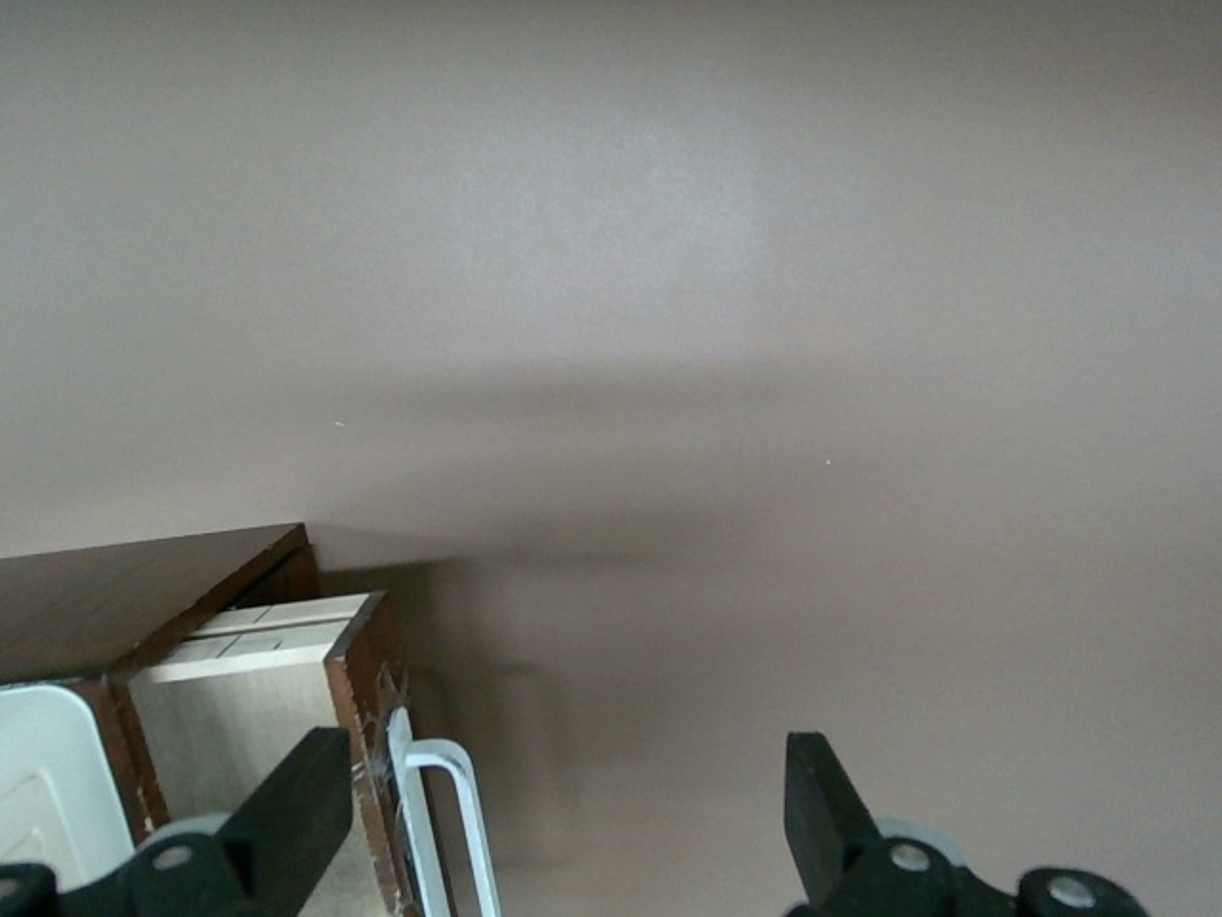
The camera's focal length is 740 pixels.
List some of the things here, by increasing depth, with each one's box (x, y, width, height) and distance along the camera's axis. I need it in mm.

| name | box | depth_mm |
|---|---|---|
| white plastic container | [0, 686, 134, 204] | 294 |
| brown wooden drawer cabinet | [0, 523, 412, 390] | 374 |

